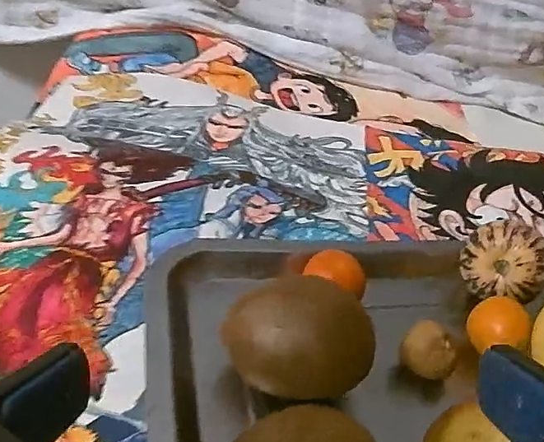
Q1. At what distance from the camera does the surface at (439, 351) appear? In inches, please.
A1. 10.9in

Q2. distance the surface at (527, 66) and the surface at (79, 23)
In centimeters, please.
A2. 45.2cm

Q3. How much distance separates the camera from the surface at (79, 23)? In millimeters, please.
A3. 569mm

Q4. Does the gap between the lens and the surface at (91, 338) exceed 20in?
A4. No

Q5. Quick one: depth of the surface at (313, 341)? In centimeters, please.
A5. 24.9cm

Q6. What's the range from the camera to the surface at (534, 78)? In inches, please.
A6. 22.3in

